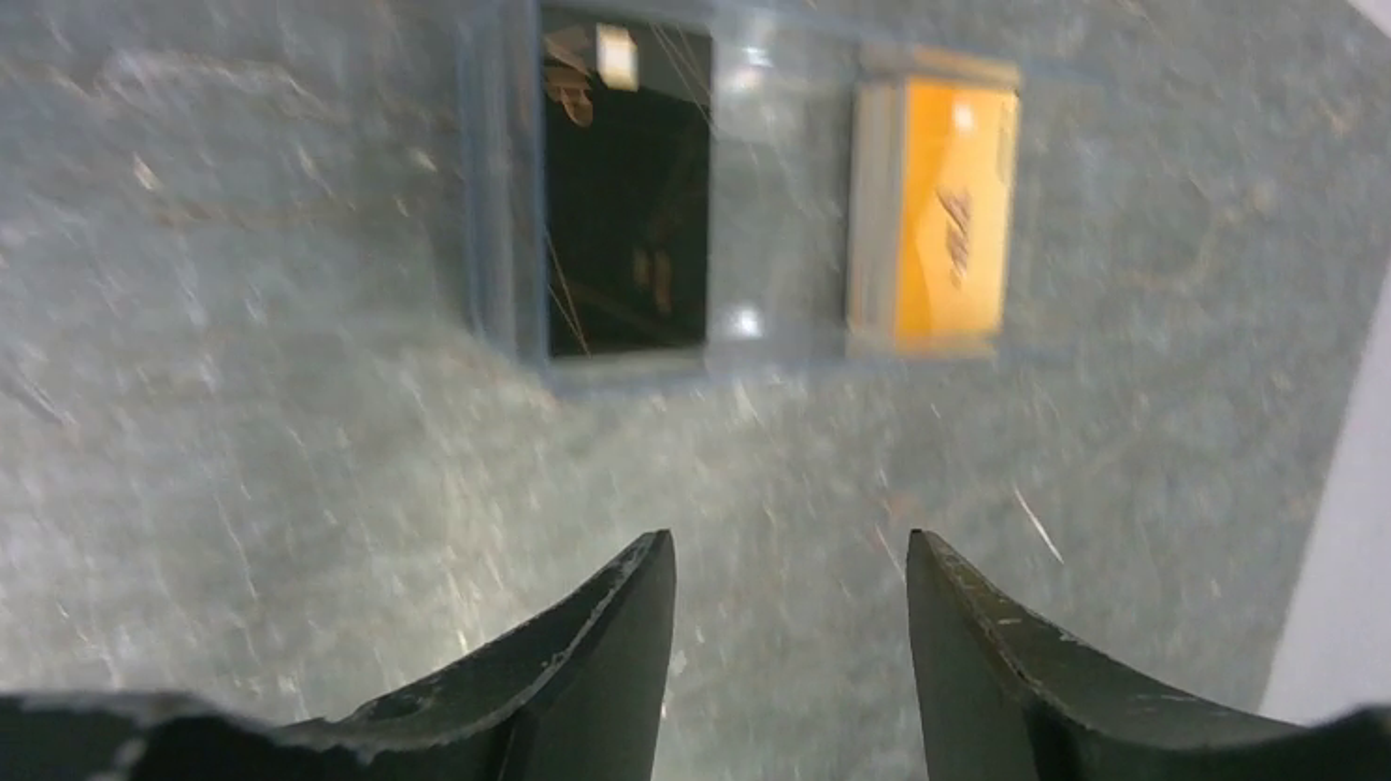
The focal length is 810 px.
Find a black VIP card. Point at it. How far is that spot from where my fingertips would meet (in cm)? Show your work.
Where the fingertips would meet: at (789, 552), depth: about 14.9 cm
Black VIP card: at (625, 83), depth: about 20.0 cm
Ahead = object depth - fingertip depth = 20.0 - 14.9 = 5.1 cm
Right of the fingertips: about -4.1 cm
Down from the fingertips: about -11.0 cm
Straight-line distance = sqrt(ahead^2 + right^2 + down^2) = sqrt(5.1^2 + (-4.1)^2 + (-11.0)^2) = 12.8 cm
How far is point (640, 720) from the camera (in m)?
0.114
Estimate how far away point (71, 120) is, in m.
0.169
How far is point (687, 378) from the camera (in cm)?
27.0
